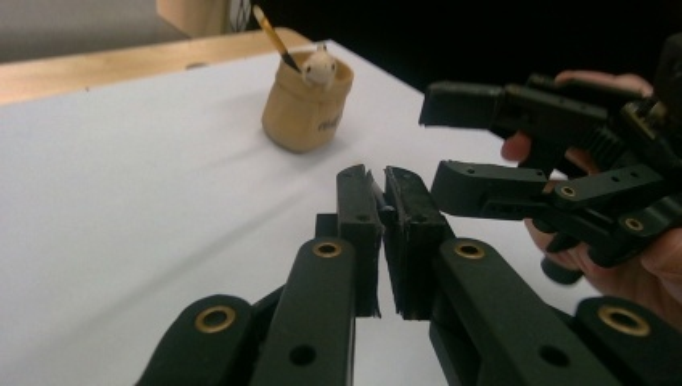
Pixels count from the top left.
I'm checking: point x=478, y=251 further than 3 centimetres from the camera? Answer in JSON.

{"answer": true}

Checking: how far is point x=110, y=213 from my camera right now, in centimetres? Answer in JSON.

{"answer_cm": 24.5}

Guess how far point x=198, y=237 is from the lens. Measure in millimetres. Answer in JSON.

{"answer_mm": 252}

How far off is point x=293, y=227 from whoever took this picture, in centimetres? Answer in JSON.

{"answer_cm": 28.5}

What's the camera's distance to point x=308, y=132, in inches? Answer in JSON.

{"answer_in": 13.3}

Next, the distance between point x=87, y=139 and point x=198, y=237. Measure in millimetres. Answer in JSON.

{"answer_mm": 137}

